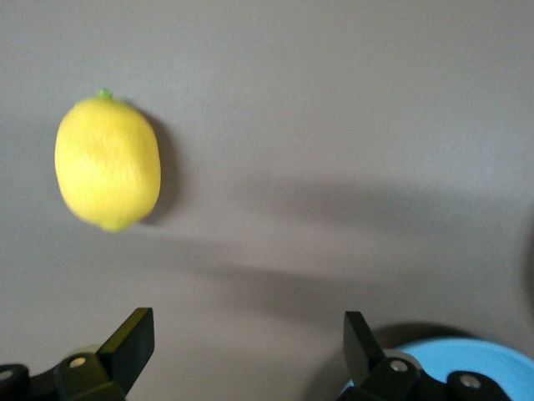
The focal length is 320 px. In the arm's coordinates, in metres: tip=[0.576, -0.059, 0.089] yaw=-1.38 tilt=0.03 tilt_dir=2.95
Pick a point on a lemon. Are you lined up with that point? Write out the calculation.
Lemon: pixel (108, 161)
Going straight down, the gripper lands at: (258, 268)
Offset right in the image ≈ -0.084 m
Offset up in the image ≈ 0.086 m
Image right, in the arm's axes = (cos(yaw), sin(yaw)) = (cos(-1.38), sin(-1.38)) = (0.190, -0.982)
Image up, in the arm's axes = (-sin(yaw), cos(yaw)) = (0.982, 0.190)
Move = offset right × image right + offset up × image up = -0.084 × (0.190, -0.982) + 0.086 × (0.982, 0.190) = (0.068, 0.099) m
New position = tip + move = (0.576, -0.059) + (0.068, 0.099) = (0.644, 0.040) m
Distance to move = √(0.068² + 0.099²) = 0.120 m
Lined up (within 0.02 m)? 0.120 ≥ 0.02, so no
